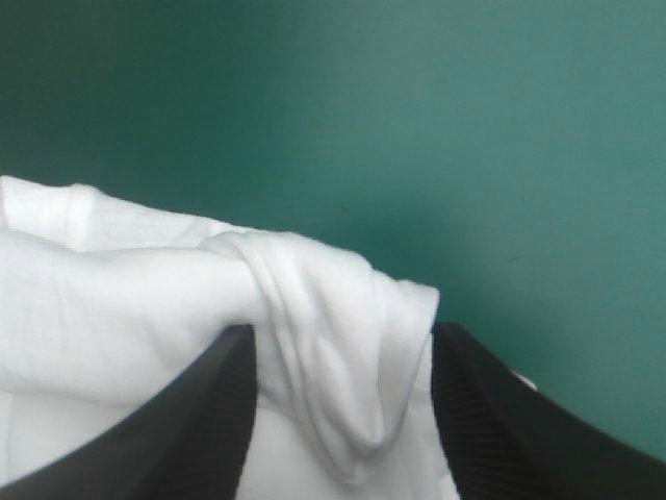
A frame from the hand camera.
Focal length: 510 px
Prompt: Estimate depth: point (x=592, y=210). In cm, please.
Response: Looks like 15.7 centimeters.

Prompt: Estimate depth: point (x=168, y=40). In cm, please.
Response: Looks like 17.6 centimeters.

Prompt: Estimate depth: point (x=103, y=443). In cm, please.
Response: Looks like 7.4 centimeters.

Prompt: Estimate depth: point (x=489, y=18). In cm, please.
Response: Looks like 16.2 centimeters.

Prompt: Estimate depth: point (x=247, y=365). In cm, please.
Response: Looks like 11.2 centimeters.

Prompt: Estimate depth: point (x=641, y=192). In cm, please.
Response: Looks like 15.5 centimeters.

